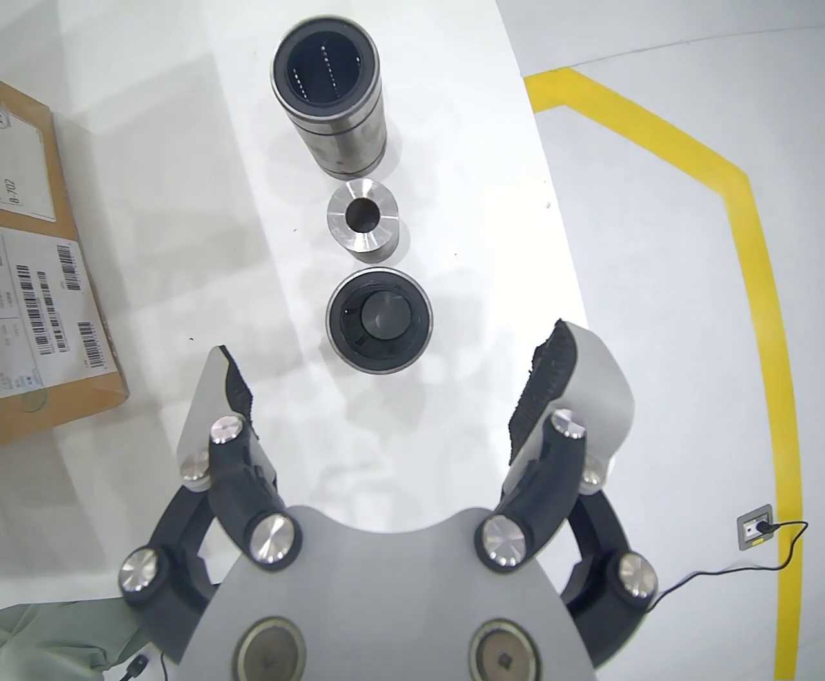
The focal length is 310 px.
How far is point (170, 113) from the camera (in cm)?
20.5
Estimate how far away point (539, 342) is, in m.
0.212
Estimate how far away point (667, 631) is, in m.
0.815
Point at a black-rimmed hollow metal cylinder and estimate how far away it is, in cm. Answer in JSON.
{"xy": [325, 74], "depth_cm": 16.0}
